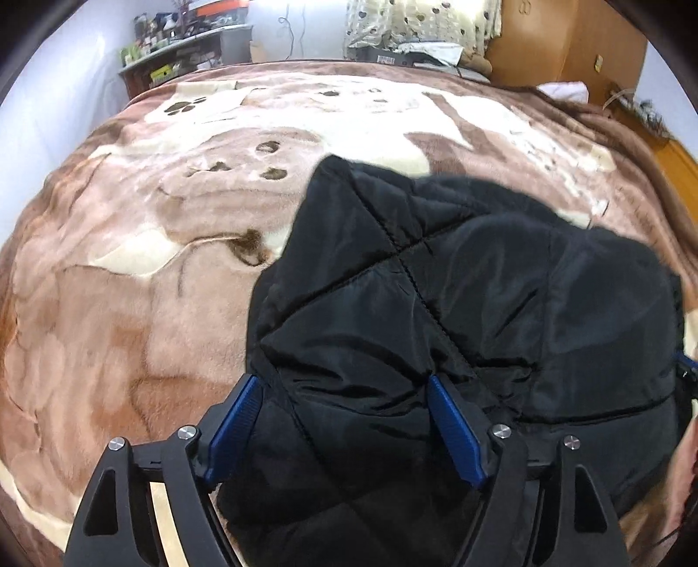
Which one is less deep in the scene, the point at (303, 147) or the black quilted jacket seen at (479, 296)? the black quilted jacket seen at (479, 296)
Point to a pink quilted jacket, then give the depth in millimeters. can't see any pink quilted jacket
